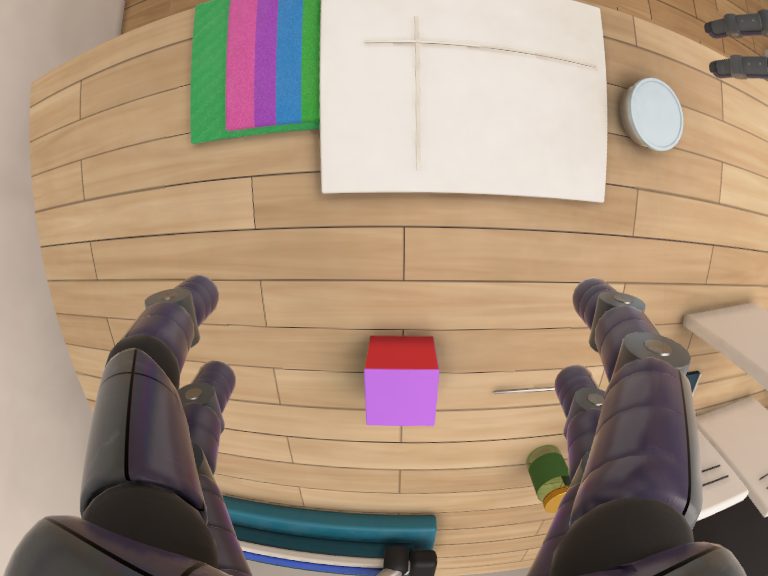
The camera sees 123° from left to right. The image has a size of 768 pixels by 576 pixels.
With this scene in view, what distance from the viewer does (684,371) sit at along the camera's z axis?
2.56 inches

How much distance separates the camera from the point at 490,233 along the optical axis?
49.5 cm

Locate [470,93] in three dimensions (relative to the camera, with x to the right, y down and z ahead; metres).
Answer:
(0.115, -0.258, 0.417)

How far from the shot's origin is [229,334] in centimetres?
56.9

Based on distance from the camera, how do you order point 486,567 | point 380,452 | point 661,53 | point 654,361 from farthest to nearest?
point 486,567 → point 380,452 → point 661,53 → point 654,361

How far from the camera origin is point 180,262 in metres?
0.53

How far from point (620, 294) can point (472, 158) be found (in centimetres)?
37.6

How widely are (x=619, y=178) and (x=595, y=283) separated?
0.46 metres

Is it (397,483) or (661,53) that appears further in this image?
(397,483)

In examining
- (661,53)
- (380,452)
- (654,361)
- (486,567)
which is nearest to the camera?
(654,361)

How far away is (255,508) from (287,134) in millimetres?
797

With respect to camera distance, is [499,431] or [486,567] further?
[486,567]

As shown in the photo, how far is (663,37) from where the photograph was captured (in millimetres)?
360

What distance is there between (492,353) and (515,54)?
45.8 cm

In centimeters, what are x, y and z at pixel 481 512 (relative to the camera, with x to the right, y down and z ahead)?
(22.9, 52.8, 70.3)

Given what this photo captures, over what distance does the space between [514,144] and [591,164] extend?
0.13 m

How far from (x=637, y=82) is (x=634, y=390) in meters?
0.55

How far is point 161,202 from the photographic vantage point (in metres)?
0.50

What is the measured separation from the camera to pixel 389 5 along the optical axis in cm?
37.5

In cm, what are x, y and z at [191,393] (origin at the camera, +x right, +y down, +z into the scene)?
(-8.1, 4.5, 13.2)

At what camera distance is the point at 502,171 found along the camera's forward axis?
45.1cm

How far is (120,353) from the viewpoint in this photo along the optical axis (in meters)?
0.07
